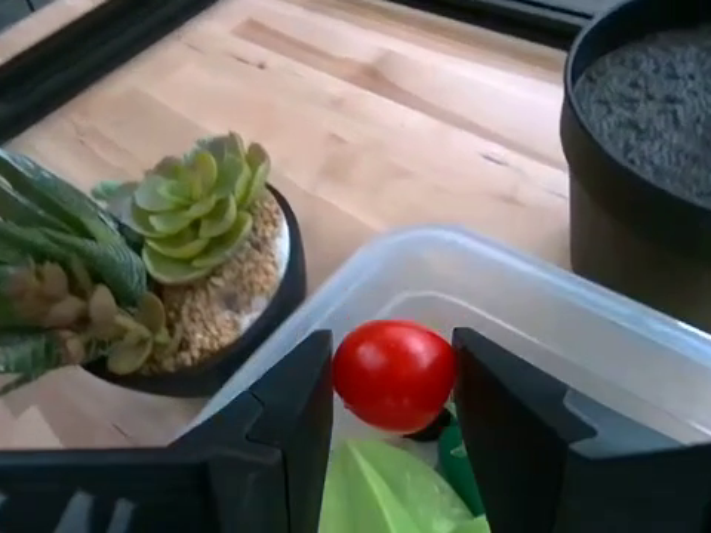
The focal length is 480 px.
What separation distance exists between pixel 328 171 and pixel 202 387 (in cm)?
15.5

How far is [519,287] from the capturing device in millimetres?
141

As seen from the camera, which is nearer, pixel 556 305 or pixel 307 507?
pixel 307 507

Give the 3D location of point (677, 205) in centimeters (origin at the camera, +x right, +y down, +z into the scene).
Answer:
(8.4, -1.6, 12.5)

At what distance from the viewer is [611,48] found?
181mm

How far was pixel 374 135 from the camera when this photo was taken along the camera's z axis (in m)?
0.303

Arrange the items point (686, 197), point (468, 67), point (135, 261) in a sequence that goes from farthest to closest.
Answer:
point (468, 67), point (135, 261), point (686, 197)

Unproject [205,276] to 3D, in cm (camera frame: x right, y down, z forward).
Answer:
(-5.7, 0.4, 18.1)

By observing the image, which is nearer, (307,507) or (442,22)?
(307,507)

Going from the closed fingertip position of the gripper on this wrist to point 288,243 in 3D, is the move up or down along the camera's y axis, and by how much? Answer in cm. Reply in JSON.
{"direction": "up", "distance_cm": 2.8}

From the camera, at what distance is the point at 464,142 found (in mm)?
286

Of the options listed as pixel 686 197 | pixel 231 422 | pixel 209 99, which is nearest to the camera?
pixel 231 422

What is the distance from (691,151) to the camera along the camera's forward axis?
0.150 metres

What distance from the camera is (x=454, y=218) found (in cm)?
25.6

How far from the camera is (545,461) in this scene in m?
0.064

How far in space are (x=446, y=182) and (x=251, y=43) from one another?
0.741ft

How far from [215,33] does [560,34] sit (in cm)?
27.6

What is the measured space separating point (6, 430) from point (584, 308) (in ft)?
0.848

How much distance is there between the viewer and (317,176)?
0.290 m

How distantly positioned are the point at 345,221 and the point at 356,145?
0.061 metres

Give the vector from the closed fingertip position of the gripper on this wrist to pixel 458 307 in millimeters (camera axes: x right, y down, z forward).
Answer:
(24, -5, 50)

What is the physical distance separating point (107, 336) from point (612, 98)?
0.191 metres

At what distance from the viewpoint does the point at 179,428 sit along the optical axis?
0.701ft

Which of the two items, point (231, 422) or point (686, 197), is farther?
point (686, 197)

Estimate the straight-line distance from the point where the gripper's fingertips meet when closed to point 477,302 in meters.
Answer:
0.054

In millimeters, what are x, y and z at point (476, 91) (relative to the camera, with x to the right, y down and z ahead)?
(78, -114, 311)

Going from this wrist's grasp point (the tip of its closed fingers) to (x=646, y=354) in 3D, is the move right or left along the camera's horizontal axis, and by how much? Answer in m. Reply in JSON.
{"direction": "right", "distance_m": 0.066}
